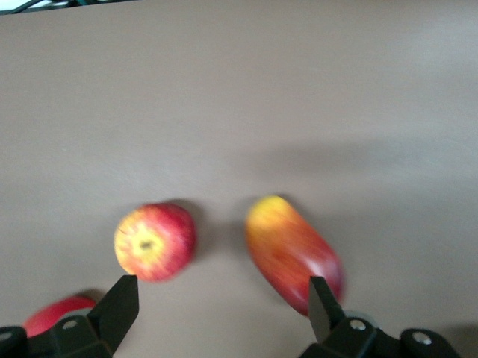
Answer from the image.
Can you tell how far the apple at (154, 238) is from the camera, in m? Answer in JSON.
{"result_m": 0.242}
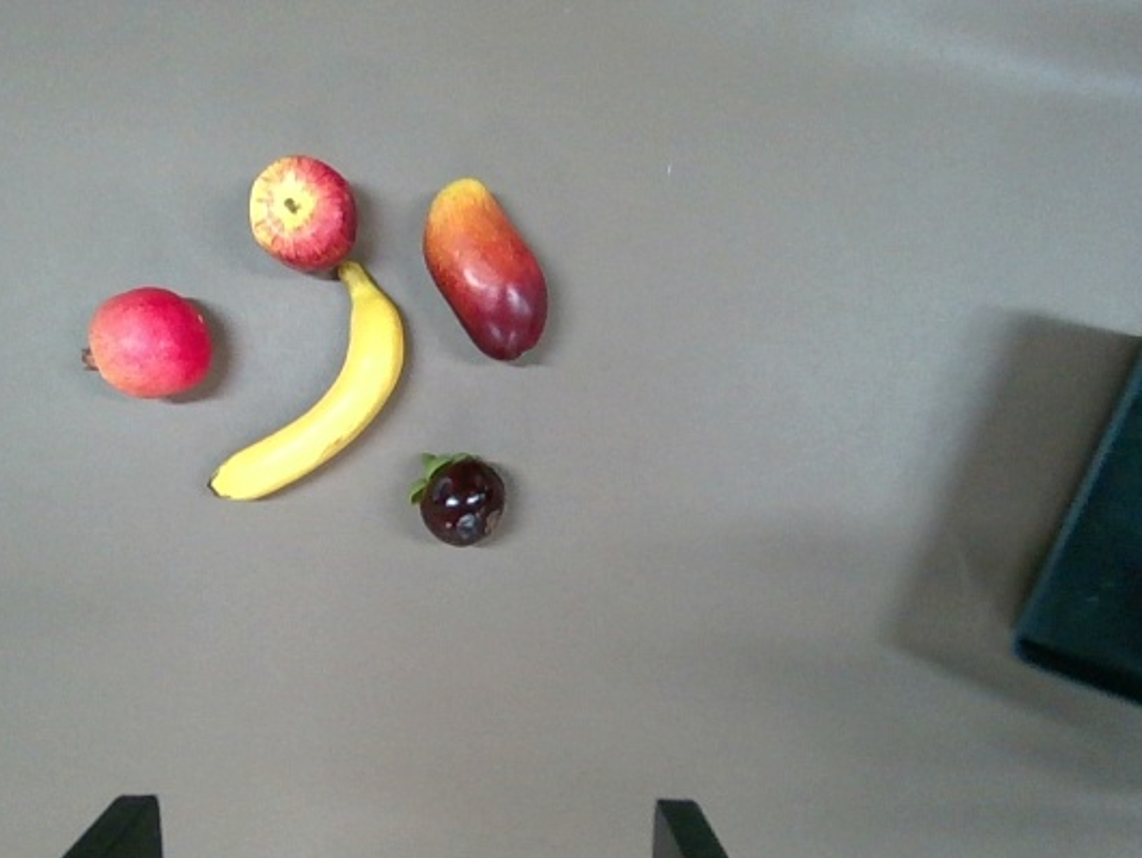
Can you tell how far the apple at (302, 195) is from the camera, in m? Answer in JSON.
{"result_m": 0.532}
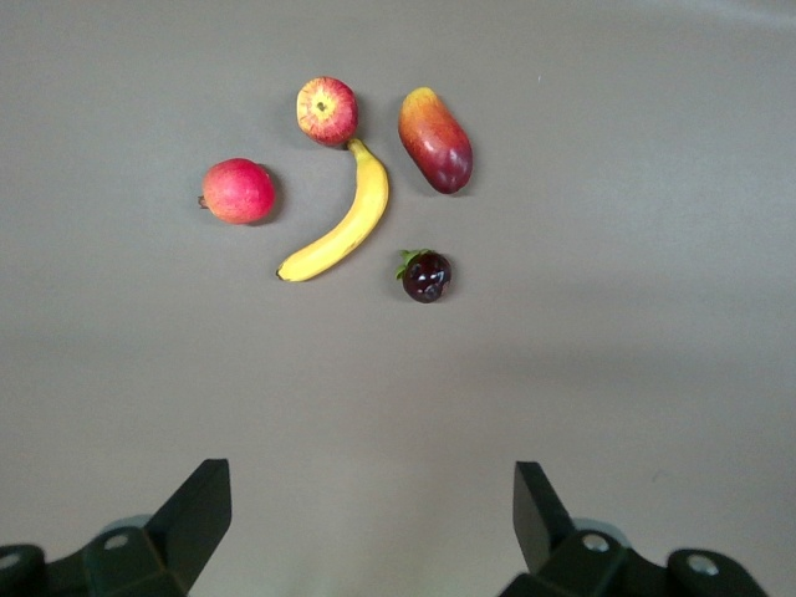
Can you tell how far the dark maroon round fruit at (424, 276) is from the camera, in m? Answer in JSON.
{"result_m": 0.556}
